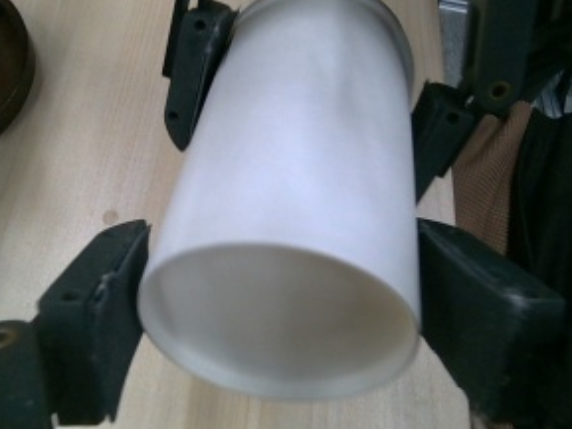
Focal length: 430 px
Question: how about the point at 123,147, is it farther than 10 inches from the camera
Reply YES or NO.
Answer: NO

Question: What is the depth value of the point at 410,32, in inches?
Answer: 9.7 inches

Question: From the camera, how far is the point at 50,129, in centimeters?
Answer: 17.4 centimeters

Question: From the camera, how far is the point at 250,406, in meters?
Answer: 0.153 meters

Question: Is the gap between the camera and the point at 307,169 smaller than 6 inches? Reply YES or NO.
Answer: YES

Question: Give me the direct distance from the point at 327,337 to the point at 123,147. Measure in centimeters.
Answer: 13.9 centimeters

